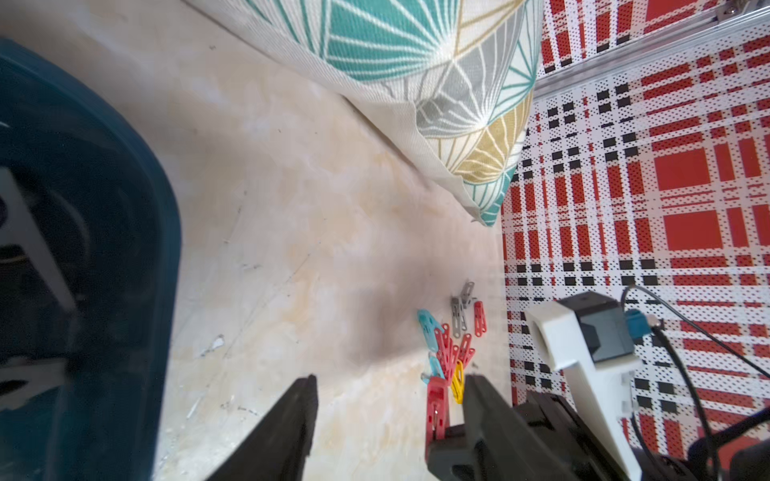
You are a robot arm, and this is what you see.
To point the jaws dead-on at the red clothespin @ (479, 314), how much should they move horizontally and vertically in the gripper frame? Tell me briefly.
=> Move the gripper 161 millimetres right and 243 millimetres down.
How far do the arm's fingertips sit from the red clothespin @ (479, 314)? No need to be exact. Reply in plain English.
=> Straight-line range from the fingertips to the red clothespin @ (479, 314): 424 millimetres.
